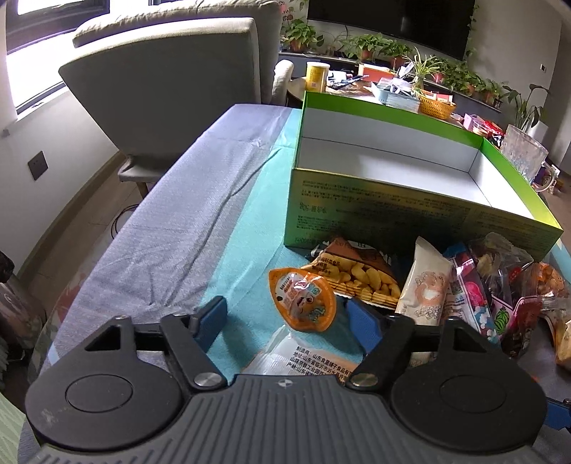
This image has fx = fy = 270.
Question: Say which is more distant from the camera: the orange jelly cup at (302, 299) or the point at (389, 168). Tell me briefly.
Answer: The point at (389, 168), I'd say.

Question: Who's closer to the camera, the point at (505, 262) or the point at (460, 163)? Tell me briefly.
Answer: The point at (505, 262), I think.

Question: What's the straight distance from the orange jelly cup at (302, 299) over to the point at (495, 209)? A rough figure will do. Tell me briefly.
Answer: Straight line: 0.16 m.

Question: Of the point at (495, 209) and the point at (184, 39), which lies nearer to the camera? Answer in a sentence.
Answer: The point at (495, 209) is closer to the camera.

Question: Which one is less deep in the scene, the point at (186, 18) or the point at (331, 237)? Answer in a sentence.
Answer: It looks like the point at (331, 237) is nearer.

